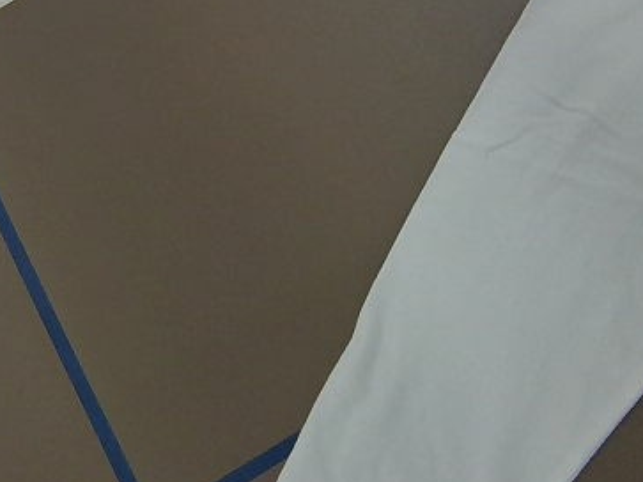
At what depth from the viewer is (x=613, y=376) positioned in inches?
19.59

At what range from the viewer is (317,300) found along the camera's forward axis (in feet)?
1.72

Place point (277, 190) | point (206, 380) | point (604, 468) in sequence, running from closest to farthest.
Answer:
1. point (604, 468)
2. point (206, 380)
3. point (277, 190)

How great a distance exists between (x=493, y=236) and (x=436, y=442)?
0.432 feet

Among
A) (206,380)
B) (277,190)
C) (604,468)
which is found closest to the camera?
(604,468)

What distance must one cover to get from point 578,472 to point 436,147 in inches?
8.43

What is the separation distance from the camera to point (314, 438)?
1.635ft

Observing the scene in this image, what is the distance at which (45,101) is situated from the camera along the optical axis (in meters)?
0.59

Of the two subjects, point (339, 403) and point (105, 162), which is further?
point (105, 162)

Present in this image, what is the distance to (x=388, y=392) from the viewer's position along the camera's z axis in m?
0.50

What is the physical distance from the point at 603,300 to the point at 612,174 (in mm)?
82

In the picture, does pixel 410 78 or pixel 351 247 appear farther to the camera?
pixel 410 78

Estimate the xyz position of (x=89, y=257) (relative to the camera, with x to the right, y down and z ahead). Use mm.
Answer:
(-157, 12, 546)

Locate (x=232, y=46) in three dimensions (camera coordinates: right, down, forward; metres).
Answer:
(-0.064, -0.141, 0.591)

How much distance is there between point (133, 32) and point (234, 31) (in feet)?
0.25

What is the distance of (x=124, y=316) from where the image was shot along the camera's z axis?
531 millimetres

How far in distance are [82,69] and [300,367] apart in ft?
0.90

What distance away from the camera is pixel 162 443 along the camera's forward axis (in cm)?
50.4

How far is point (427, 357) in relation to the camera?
1.668 ft

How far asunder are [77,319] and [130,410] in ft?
0.23

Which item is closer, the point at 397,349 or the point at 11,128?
the point at 397,349

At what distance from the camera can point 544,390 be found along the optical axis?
49.8 cm

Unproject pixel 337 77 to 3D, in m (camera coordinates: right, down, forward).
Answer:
(0.011, -0.115, 0.576)
